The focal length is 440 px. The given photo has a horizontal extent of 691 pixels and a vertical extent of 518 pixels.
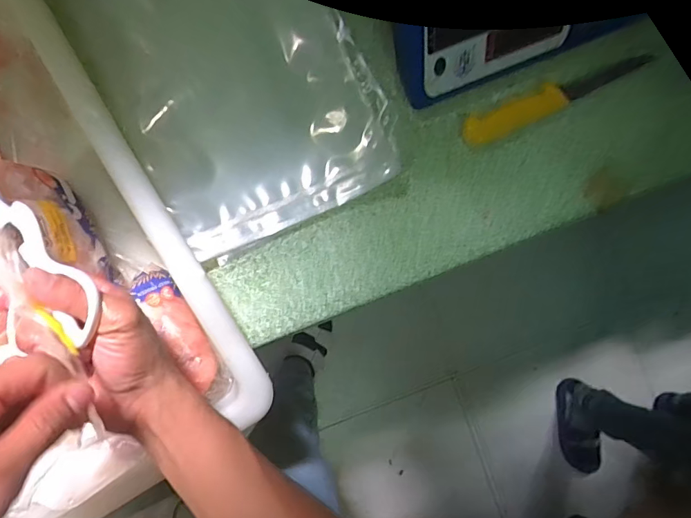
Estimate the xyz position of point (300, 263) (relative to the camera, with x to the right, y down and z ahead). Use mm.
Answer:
(-51, 5, 493)

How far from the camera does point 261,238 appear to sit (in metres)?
0.48

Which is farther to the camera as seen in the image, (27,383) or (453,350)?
(453,350)

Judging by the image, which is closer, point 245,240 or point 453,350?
point 245,240

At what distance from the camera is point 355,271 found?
0.50 metres

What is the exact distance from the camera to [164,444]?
0.31 m

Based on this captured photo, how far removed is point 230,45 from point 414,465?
1.27m

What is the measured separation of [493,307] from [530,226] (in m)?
1.14

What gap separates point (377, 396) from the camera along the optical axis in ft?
4.45

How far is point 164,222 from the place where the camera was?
401 mm

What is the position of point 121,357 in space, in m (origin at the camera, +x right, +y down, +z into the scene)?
(-0.151, 0.066, 0.286)

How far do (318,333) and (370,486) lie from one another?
485mm

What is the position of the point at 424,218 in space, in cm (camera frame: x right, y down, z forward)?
(8.9, -4.6, 52.0)

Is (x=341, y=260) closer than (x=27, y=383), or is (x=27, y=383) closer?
(x=27, y=383)

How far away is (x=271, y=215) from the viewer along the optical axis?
480 millimetres

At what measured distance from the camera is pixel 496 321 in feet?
5.21

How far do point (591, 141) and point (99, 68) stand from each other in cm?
56.8

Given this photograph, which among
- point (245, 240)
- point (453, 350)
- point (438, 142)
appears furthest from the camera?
point (453, 350)

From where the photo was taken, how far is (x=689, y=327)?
57.79 inches

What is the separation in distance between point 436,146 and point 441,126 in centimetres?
2.4

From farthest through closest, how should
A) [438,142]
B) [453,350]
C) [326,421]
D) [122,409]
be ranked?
1. [453,350]
2. [326,421]
3. [438,142]
4. [122,409]

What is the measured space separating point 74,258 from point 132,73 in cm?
22.8

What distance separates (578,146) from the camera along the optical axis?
55.5 centimetres
